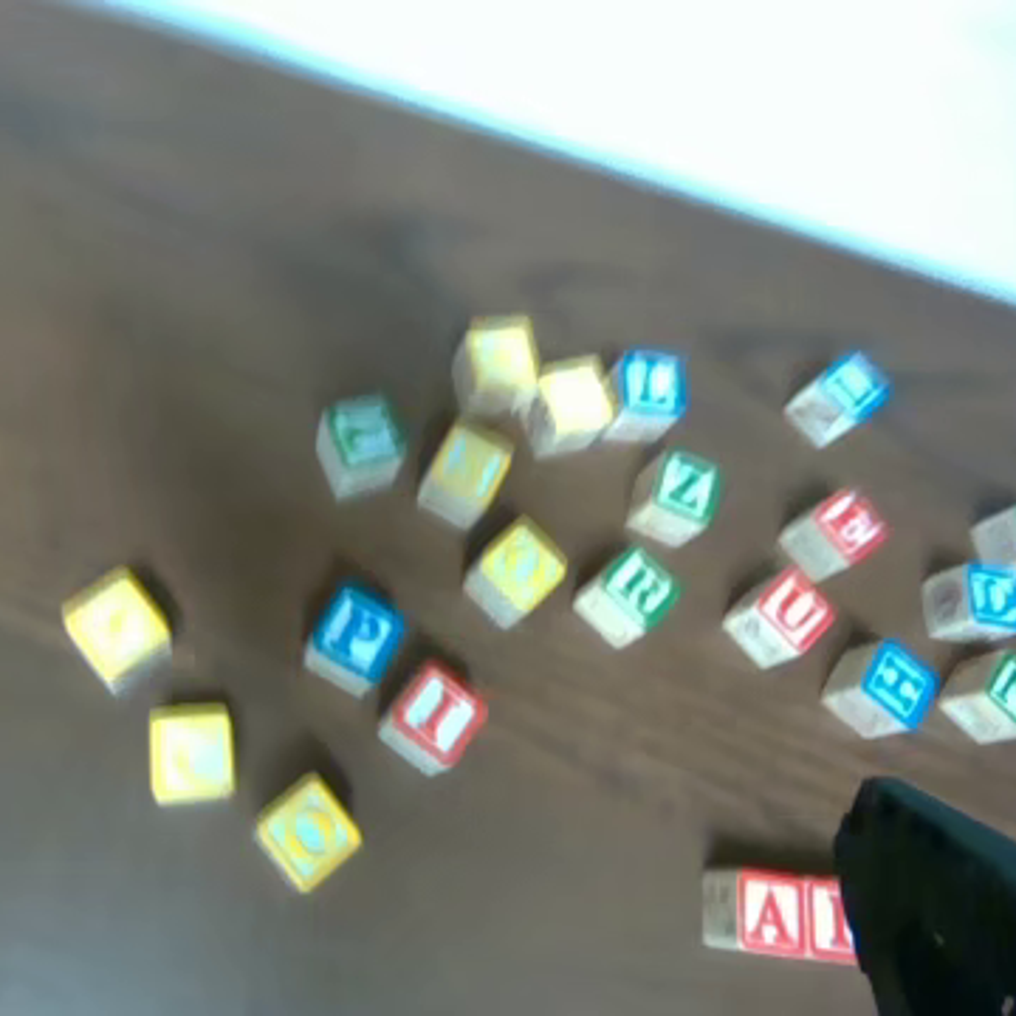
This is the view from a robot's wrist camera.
[request] Tell me the width of the red-bordered cube located at (x=436, y=718) in the real world.
Options: 2 centimeters | 3 centimeters | 5 centimeters | 9 centimeters
[reply] 3 centimeters
[request] how wide would u say the blue cube located at (x=359, y=633) is
Options: 1 centimeter | 2 centimeters | 3 centimeters | 6 centimeters
[reply] 3 centimeters
